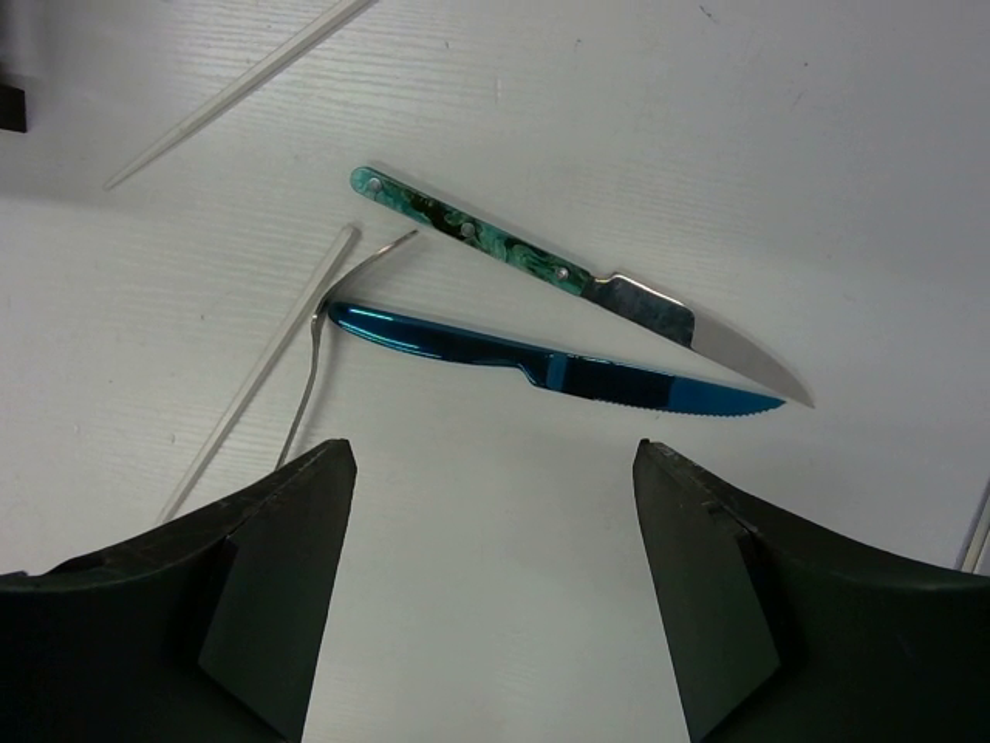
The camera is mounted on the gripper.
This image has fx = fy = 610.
Do you know how far the fingertips are from the blue knife located at column 576, row 375 (mm)? Answer: Approx. 145 millimeters
Which way to the thin stick located at column 263, row 68 from the tool tip, left or right? Answer: Left
How far does the hand need to go straight ahead to be even with the thin stick located at column 263, row 68 (mm)? Answer: Approx. 191 millimeters
so is the teal-handled knife located at column 682, row 324 left of the tool tip or what
(Y/N) Answer: N
